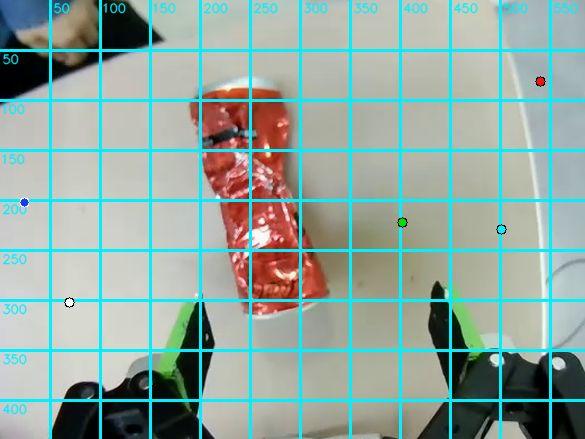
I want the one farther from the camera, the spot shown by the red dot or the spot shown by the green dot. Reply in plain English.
The spot shown by the red dot is the farther one.
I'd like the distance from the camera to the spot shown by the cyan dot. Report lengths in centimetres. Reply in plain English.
Somewhere near 24.3 cm.
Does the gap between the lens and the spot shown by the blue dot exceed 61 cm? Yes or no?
No
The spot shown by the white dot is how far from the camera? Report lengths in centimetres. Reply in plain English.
Around 26.9 cm.
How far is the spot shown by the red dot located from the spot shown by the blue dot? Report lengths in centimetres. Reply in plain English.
About 128.7 cm, straight-line.
